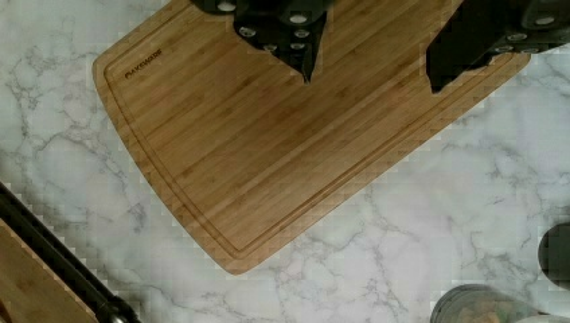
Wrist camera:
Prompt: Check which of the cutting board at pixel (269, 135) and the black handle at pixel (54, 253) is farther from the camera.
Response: cutting board

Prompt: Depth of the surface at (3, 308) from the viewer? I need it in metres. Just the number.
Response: 0.354

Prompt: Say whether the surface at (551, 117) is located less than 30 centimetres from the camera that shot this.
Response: No.

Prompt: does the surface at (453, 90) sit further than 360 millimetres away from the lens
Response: Yes.

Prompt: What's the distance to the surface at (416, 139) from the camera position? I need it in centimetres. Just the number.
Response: 45.2

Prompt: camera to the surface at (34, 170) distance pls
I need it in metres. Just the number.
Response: 0.483

